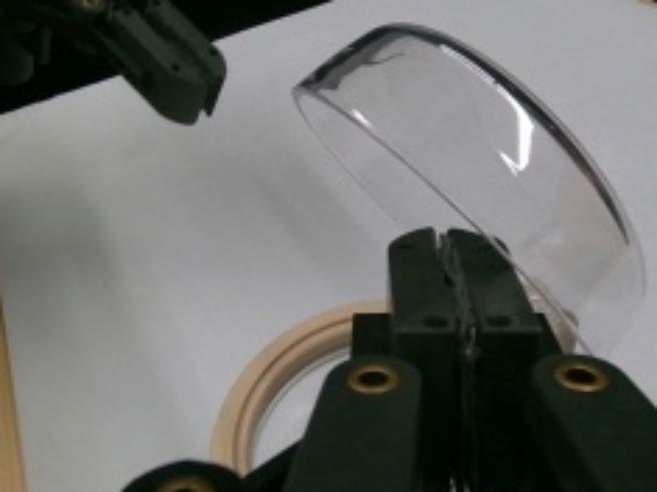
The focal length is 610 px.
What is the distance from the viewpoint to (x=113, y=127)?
452 millimetres

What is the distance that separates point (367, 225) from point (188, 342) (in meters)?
0.111

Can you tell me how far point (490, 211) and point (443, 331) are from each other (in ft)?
0.102

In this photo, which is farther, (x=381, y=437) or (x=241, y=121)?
(x=241, y=121)

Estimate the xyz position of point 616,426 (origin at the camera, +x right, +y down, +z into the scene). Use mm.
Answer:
(29, 18, 59)

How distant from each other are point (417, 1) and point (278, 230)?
29.4cm

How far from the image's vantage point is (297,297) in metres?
0.305

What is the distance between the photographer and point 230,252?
33.7cm

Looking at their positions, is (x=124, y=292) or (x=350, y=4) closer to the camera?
(x=124, y=292)

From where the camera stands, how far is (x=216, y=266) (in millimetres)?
331

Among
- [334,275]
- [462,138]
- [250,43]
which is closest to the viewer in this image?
[462,138]

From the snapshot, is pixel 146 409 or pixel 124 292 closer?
pixel 146 409

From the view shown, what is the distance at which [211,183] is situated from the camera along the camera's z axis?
38.6cm

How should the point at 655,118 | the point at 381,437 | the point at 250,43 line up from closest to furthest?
the point at 381,437 → the point at 655,118 → the point at 250,43

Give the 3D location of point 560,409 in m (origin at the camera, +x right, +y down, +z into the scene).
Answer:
(0.024, 0.017, 0.062)

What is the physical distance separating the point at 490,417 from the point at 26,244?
0.356 meters

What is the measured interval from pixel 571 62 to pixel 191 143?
271mm

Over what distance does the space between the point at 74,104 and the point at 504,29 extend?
339 mm

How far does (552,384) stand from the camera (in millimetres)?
66

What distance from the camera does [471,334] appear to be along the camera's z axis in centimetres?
7.8

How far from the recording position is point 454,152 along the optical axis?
0.338 feet

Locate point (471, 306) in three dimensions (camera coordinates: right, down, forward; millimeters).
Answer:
(19, 8, 81)

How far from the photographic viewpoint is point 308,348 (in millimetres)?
168
